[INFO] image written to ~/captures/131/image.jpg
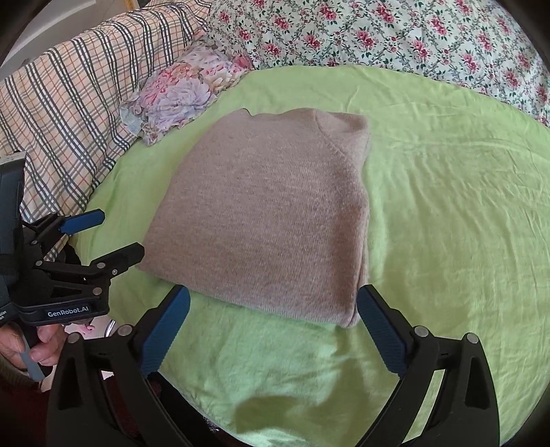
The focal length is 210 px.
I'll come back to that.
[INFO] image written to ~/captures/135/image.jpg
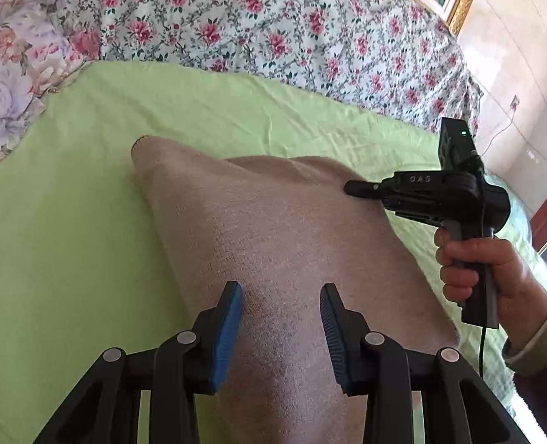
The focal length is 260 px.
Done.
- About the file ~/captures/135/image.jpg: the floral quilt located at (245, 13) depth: 38 centimeters
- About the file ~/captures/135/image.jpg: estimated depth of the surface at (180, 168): 23 centimeters
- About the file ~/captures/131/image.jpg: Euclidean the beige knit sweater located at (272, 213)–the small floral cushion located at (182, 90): 59 centimeters
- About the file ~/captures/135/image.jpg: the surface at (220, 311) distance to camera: 9 centimeters
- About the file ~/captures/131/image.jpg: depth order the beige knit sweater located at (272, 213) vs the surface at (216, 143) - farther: the surface at (216, 143)
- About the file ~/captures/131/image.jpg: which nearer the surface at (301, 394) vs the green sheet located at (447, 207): the surface at (301, 394)
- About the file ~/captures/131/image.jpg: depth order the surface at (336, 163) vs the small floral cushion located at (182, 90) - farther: the small floral cushion located at (182, 90)
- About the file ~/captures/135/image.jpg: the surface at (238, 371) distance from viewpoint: 13 centimeters
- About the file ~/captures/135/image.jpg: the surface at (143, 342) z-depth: 15 centimeters
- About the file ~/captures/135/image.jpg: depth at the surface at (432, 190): 20 centimeters
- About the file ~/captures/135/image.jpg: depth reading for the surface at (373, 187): 27 centimeters
